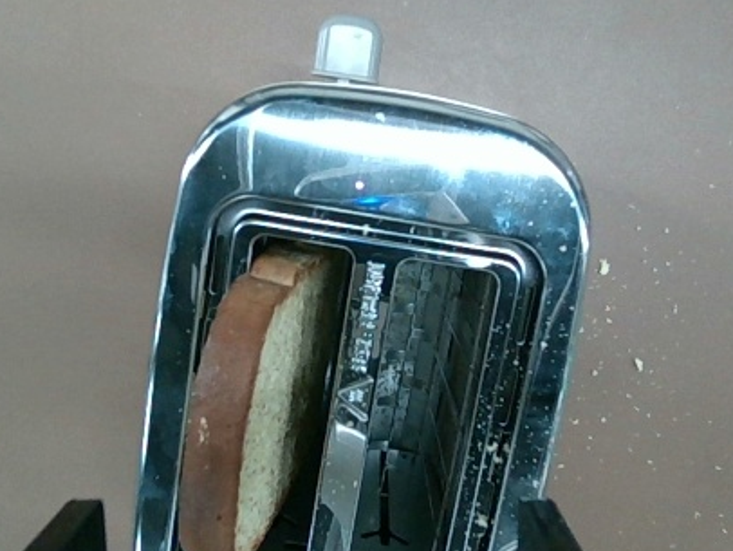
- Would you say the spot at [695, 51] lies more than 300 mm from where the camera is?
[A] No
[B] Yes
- B
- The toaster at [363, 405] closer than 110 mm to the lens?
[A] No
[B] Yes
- A
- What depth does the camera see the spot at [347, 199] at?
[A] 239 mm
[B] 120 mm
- A
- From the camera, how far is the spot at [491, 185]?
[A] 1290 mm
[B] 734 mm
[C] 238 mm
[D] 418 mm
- C
